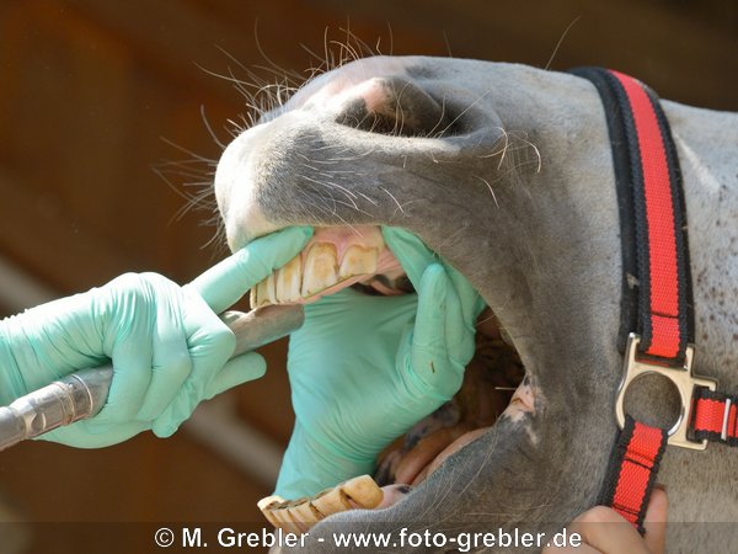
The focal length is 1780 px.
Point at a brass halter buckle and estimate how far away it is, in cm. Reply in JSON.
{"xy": [675, 378], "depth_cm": 84.8}
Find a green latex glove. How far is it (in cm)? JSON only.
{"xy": [374, 368], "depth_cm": 96.7}
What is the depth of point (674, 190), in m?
0.88
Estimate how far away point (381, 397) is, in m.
0.94
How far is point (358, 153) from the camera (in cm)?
83.0
